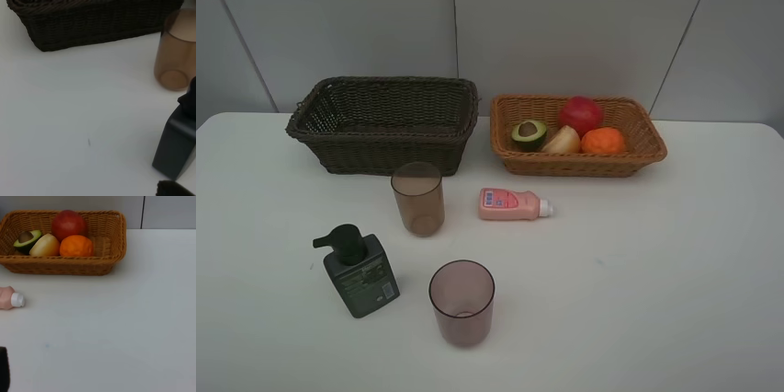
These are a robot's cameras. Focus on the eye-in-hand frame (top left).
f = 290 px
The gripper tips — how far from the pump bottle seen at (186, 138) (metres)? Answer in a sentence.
The Euclidean distance from the gripper fingertips to the pump bottle seen at (186, 138) is 0.195 metres.
